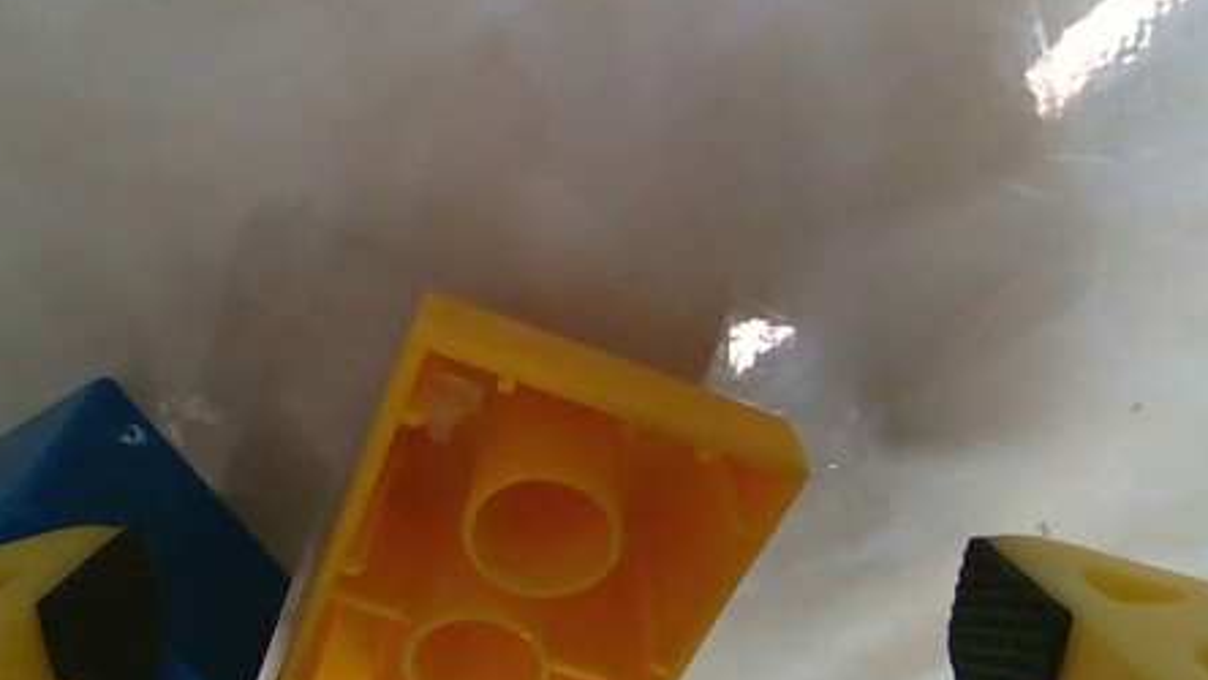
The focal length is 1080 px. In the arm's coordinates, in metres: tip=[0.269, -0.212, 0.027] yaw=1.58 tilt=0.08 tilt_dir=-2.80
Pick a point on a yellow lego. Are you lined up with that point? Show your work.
Yellow lego: at (559, 510)
Going straight down, the gripper lands at: (554, 584)
Offset right in the picture ≈ 0.000 m
Offset up in the picture ≈ 0.010 m
Picture right, in the arm's axes = (cos(yaw), sin(yaw)) = (cos(1.58), sin(1.58)) = (-0.009, 1.000)
Picture up, in the arm's axes = (-sin(yaw), cos(yaw)) = (-1.000, -0.009)
Move = offset right × picture right + offset up × picture up = 0.000 × (-0.009, 1.000) + 0.010 × (-1.000, -0.009) = (-0.010, 0.000) m
New position = tip + move = (0.269, -0.212) + (-0.010, 0.000) = (0.259, -0.212) m
Length of the move = √((-0.010)² + 0.000²) = 0.010 m
Lined up (within 0.02 m)? 0.010 < 0.02, so yes
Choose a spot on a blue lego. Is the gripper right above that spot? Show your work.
Blue lego: at (88, 463)
Going straight down, the gripper lands at: (554, 584)
Offset right in the picture ≈ -0.044 m
Offset up in the picture ≈ 0.006 m
Picture right, in the arm's axes = (cos(yaw), sin(yaw)) = (cos(1.58), sin(1.58)) = (-0.009, 1.000)
Picture up, in the arm's axes = (-sin(yaw), cos(yaw)) = (-1.000, -0.009)
Move = offset right × picture right + offset up × picture up = -0.044 × (-0.009, 1.000) + 0.006 × (-1.000, -0.009) = (-0.006, -0.044) m
New position = tip + move = (0.269, -0.212) + (-0.006, -0.044) = (0.263, -0.256) m
Length of the move = √((-0.006)² + (-0.044)²) = 0.044 m
Lined up (within 0.02 m)? 0.044 ≥ 0.02, so no
